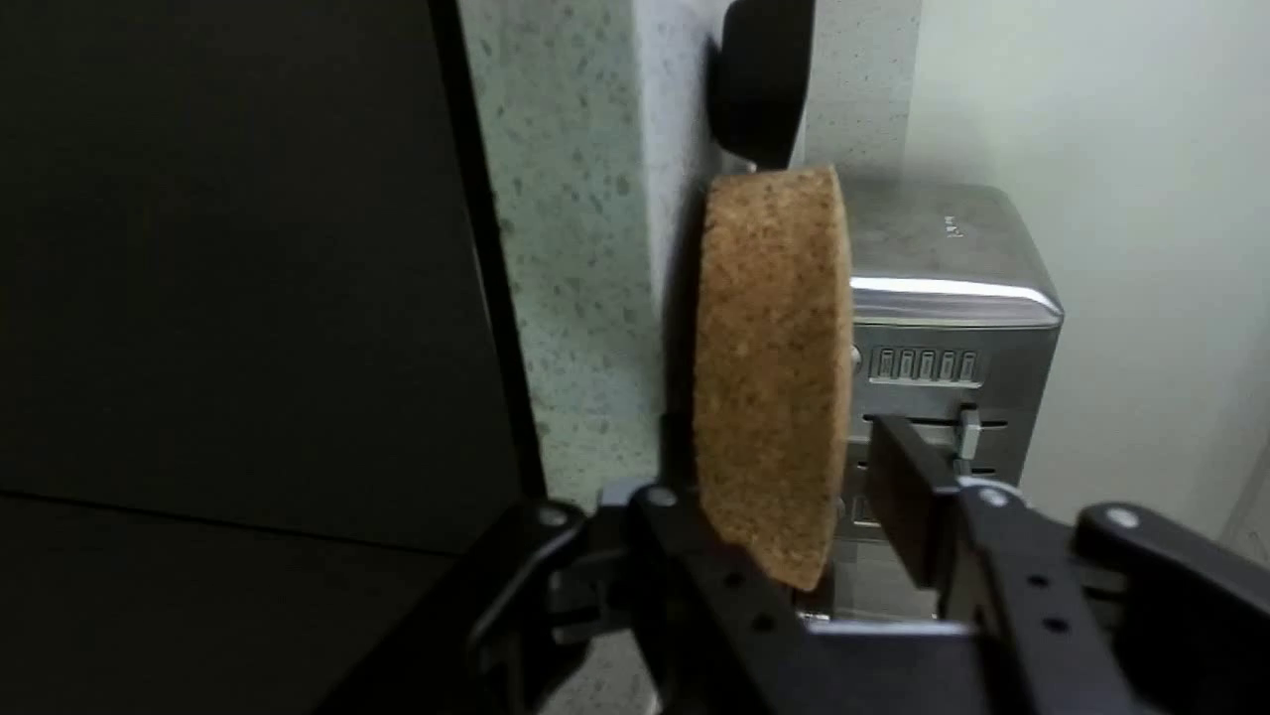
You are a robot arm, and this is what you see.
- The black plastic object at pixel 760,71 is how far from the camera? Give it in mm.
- Close to 182 mm.
